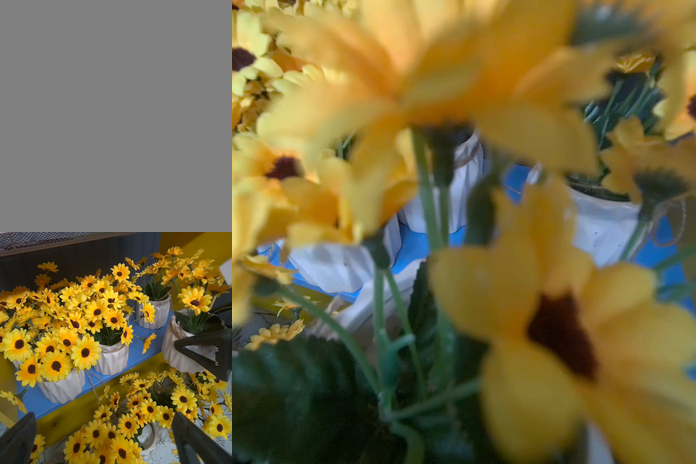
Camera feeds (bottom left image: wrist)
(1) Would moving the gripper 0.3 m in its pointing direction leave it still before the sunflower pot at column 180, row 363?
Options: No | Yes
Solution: No
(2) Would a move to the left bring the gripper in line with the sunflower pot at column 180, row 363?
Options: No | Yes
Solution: No
